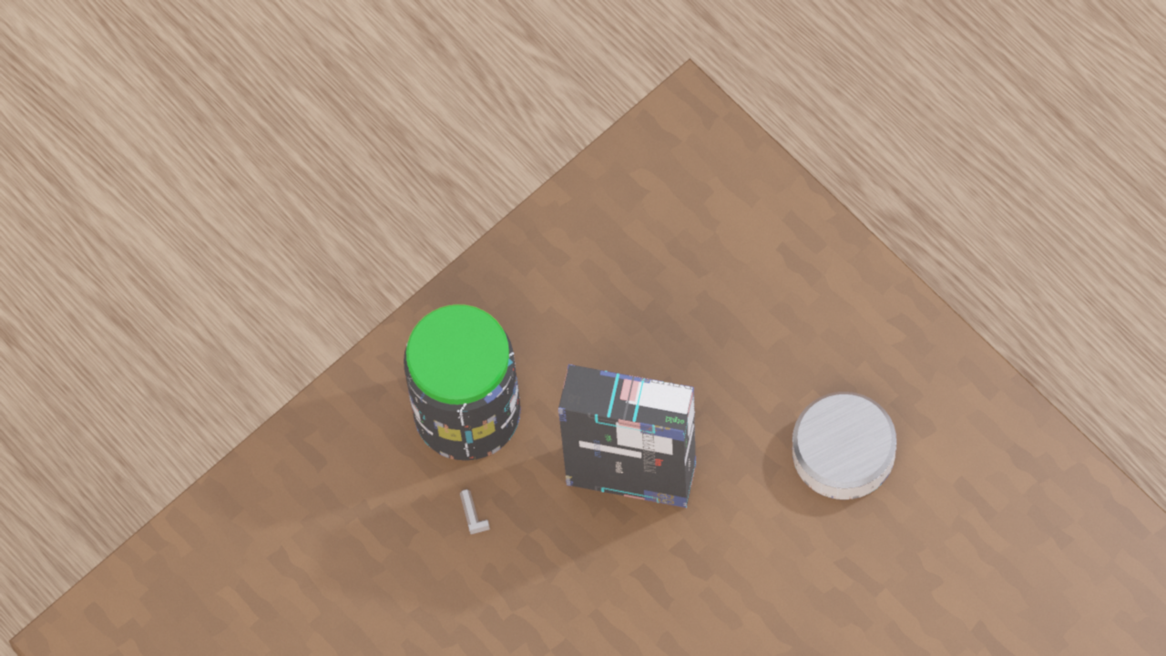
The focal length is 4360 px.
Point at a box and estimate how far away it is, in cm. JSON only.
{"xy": [628, 435], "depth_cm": 346.4}
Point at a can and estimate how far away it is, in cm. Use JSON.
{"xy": [843, 445], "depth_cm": 357.2}
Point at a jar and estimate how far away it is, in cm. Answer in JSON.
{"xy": [462, 383], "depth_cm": 349.4}
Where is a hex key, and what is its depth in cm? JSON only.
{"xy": [472, 514], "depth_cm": 359.0}
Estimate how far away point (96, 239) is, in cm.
463.3
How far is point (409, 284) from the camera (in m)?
4.600
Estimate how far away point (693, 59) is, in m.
4.688
